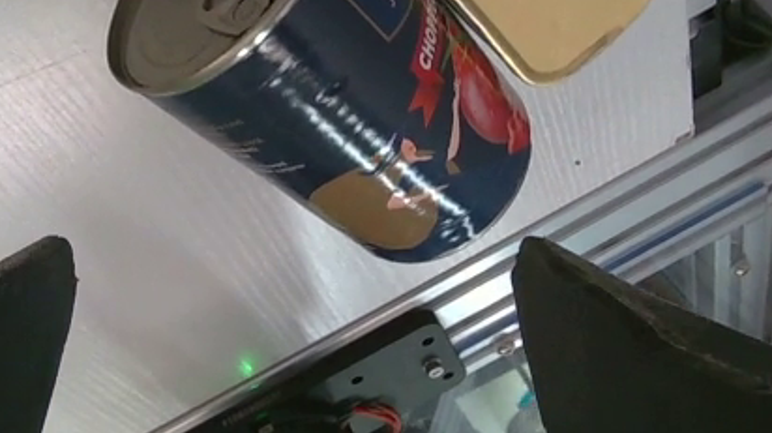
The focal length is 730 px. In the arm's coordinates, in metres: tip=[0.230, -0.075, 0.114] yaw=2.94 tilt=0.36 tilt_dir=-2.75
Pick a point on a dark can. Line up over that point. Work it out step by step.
Dark can: pixel (315, 83)
Spot straight below the gripper: (245, 138)
Gap right in the picture ≈ 0.016 m
Gap up in the picture ≈ 0.016 m
Picture right, in the arm's axes = (cos(yaw), sin(yaw)) = (cos(2.94), sin(2.94)) = (-0.980, 0.200)
Picture up, in the arm's axes = (-sin(yaw), cos(yaw)) = (-0.200, -0.980)
Move = gap right × picture right + gap up × picture up = 0.016 × (-0.980, 0.200) + 0.016 × (-0.200, -0.980) = (-0.019, -0.012) m
Goal = tip + move = (0.230, -0.075) + (-0.019, -0.012) = (0.211, -0.087) m
Length of the move = √((-0.019)² + (-0.012)²) = 0.022 m
Lined up already (within 0.02 m)? 0.022 ≥ 0.02, so no
